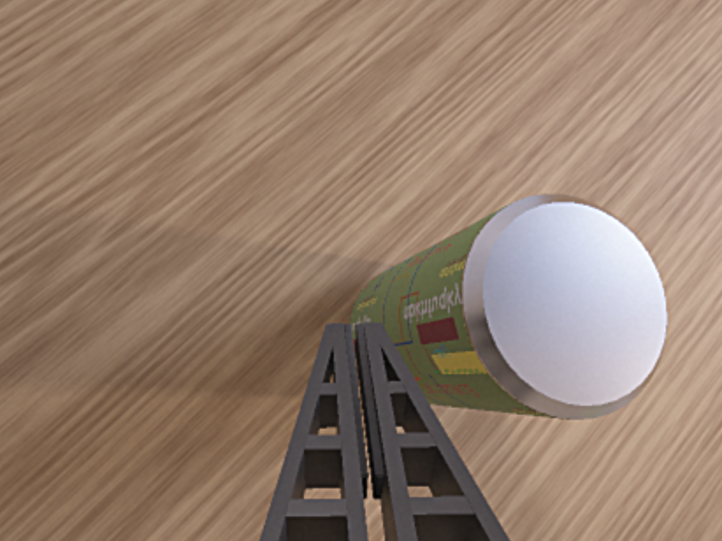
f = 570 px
(1) Under 3 cm from my fingertips to the can?
A) Yes
B) No
Solution: B) No
(2) Could you work out how far sideways the hand needs to shift to line up with the point at (501, 0)?
A) left: 10.7 cm
B) right: 10.7 cm
Solution: B) right: 10.7 cm
(3) Estimate how much forward motion is left before the fingertips come level with the point at (501, 0).
A) 13.7 cm
B) 26.5 cm
Solution: B) 26.5 cm
